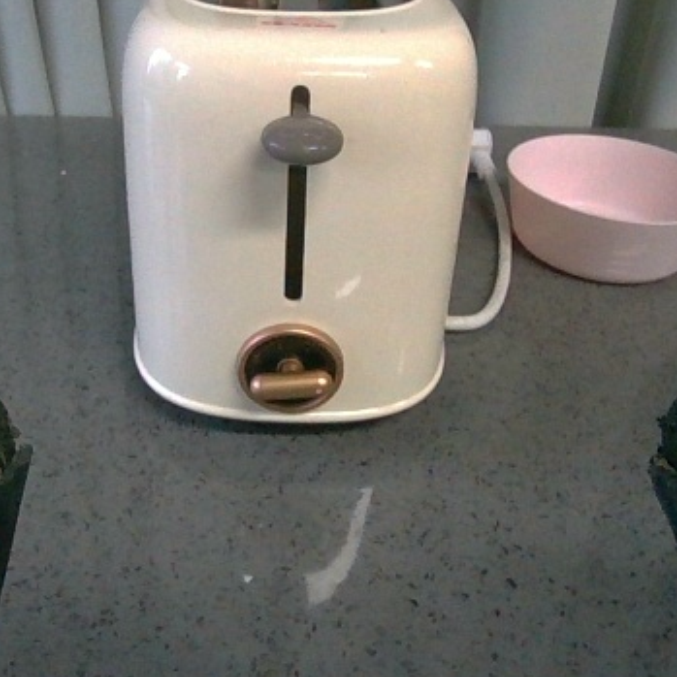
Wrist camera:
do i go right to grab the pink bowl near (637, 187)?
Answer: Yes
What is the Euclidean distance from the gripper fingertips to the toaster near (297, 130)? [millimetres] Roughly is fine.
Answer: 132mm
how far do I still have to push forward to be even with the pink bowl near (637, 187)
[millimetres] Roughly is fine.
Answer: 347mm
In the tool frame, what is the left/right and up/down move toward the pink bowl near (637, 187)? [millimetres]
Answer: 224mm right, 133mm down
